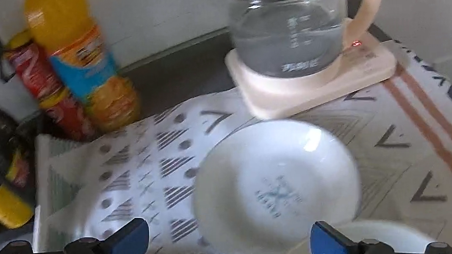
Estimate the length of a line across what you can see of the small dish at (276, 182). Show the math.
True size ≈ 18.1 cm
Opposite edges: (197, 228), (345, 147)
Size in pixels = √((345 − 197)² + (228 − 147)²) = 169 px
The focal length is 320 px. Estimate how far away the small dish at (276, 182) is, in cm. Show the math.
Depth = focal length × true size / size in pixels = 320 × 18.1 / 169 = 34.3 cm
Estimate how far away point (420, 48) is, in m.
0.67
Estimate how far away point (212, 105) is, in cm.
45.4
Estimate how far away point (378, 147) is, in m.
0.36
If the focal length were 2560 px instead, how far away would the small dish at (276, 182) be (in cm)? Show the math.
Depth = focal length × true size / size in pixels = 2560 × 18.1 / 169 = 274.2 cm
